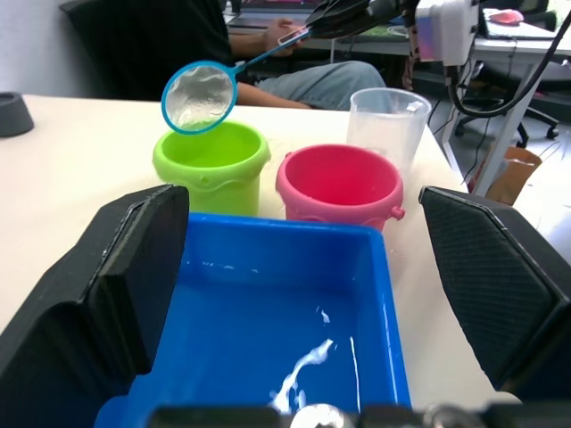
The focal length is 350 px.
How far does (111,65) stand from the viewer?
95.9 cm

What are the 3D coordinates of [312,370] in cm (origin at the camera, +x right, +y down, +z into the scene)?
(2.0, 11.2, 24.6)

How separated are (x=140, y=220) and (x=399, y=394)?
0.17 m

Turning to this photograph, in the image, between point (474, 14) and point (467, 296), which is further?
point (474, 14)

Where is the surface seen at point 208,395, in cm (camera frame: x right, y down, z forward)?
(-5.2, 12.3, 23.2)

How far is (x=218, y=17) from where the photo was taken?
951mm

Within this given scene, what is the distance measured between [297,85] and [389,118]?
0.64 m

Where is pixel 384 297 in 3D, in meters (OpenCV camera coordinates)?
(0.064, 0.054, 0.224)

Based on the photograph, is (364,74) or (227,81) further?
(364,74)

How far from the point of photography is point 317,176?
357mm

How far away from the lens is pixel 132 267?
0.198 feet

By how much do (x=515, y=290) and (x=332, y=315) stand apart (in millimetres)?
230

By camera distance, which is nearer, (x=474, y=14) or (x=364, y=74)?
(x=474, y=14)

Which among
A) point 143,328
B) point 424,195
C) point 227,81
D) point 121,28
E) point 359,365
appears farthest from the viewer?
point 121,28

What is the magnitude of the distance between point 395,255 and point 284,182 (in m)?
0.15

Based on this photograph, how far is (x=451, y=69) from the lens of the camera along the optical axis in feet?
0.99

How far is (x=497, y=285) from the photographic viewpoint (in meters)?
0.07

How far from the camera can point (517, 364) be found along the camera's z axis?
0.211ft

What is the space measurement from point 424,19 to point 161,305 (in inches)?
11.88

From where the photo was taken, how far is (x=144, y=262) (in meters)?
0.07

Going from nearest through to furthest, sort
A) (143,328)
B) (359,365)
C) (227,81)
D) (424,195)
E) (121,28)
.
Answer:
(143,328) < (424,195) < (359,365) < (227,81) < (121,28)

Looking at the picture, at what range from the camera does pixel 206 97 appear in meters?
0.35

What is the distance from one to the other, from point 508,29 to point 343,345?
47.10 inches
